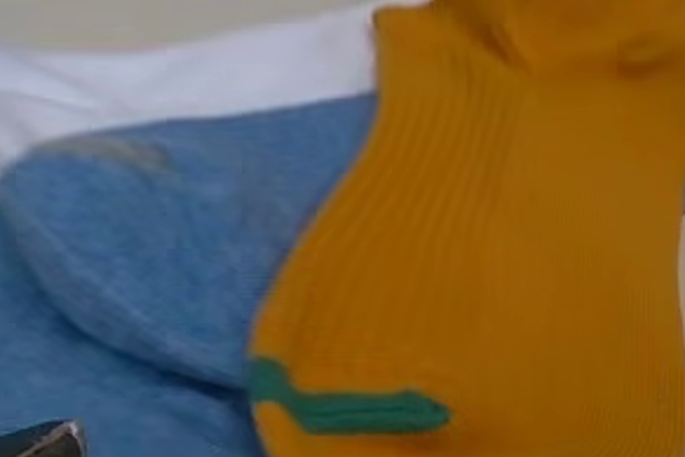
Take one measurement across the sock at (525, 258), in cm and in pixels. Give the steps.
True size ≈ 7.9 cm
Opposite edges: (341, 184), (679, 320)
Size in the image = sqrt((679 - 341)^2 + (320 - 184)^2) = 364 px
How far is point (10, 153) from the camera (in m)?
0.204
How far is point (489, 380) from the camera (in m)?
0.171
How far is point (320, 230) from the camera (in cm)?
19.4
